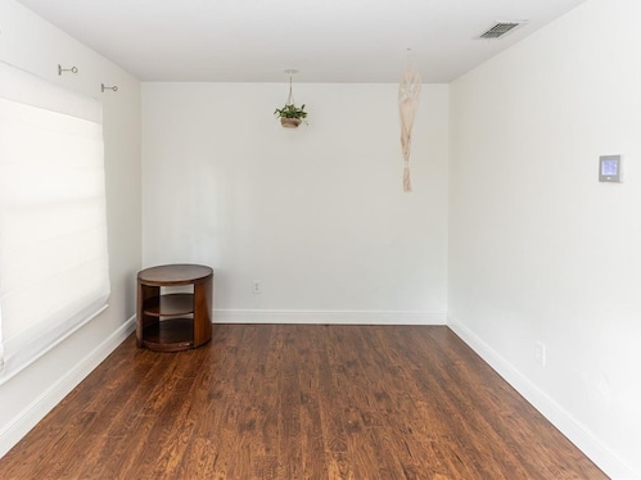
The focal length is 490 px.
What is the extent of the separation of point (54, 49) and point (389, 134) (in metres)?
2.84

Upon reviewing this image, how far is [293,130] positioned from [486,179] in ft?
6.02

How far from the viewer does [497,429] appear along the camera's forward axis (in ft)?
8.86

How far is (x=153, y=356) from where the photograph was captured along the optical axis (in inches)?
149

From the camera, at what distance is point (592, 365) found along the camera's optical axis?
8.01ft

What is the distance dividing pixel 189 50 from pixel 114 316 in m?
2.15

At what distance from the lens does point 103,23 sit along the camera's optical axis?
9.29 feet

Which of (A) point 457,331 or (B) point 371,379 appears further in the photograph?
(A) point 457,331

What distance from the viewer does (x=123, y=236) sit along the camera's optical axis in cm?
416

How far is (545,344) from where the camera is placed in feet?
9.47

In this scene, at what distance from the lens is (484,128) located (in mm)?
3783

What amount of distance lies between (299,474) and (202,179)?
3.07m

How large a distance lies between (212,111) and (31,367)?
276 centimetres

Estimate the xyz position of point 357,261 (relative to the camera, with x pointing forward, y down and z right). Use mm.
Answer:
(4743, 205, 360)

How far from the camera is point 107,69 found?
369 centimetres

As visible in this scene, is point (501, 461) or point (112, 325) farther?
point (112, 325)

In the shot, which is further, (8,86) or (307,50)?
(307,50)

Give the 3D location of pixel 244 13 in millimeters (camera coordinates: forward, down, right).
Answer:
(2646, -1230, -411)

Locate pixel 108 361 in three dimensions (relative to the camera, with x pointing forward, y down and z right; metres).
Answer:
(3.65, 0.91, -1.59)

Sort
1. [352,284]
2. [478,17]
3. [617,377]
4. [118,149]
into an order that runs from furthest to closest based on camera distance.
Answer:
[352,284] > [118,149] > [478,17] > [617,377]

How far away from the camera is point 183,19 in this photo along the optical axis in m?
2.75

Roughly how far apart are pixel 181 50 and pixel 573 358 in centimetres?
314

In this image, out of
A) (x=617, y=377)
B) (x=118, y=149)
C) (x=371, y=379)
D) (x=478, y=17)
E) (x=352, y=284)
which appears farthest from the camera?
(x=352, y=284)
